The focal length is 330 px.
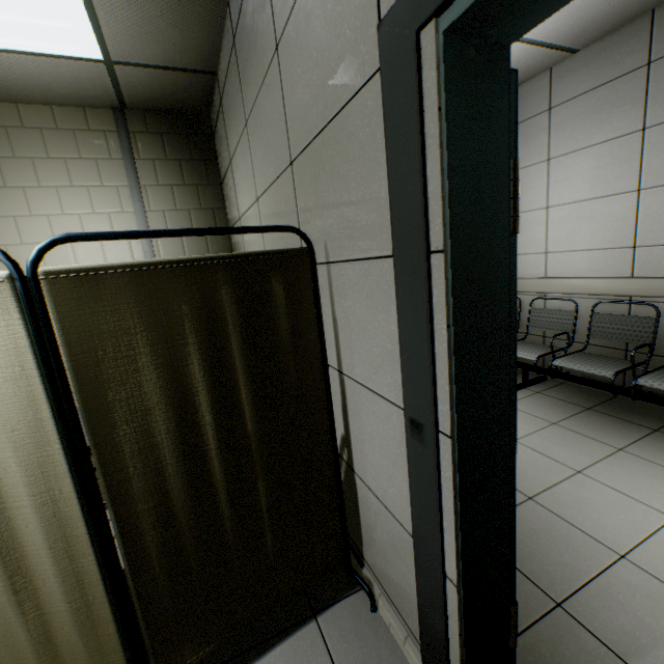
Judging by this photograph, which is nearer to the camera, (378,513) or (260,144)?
(378,513)

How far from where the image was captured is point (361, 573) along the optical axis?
1693 mm

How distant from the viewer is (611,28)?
281 centimetres

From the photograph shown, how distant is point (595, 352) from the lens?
11.4ft

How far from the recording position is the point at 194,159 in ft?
11.7

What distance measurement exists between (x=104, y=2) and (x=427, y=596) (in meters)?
3.46

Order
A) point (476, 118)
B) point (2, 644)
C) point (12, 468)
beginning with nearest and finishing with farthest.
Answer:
1. point (476, 118)
2. point (12, 468)
3. point (2, 644)

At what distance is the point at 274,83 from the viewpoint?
5.31 ft

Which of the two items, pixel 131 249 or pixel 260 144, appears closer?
pixel 260 144

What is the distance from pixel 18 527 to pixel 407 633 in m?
1.47

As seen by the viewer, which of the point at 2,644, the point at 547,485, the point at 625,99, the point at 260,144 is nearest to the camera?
the point at 2,644

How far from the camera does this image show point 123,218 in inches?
133

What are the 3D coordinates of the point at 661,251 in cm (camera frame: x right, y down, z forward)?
(284, -69, 286)

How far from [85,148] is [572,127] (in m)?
4.75

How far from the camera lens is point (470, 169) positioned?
774 mm

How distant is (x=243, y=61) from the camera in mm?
2039

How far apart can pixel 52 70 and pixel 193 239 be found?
161 cm

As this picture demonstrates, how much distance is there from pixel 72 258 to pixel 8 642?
10.3 ft

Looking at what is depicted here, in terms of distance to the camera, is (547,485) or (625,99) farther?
(625,99)

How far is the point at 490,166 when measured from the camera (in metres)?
0.80

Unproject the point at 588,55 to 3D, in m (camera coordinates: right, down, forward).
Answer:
(2.37, -2.56, 3.07)

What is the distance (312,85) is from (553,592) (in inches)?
96.1

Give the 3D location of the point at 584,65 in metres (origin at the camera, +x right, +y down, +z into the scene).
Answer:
(2.37, -2.50, 3.11)
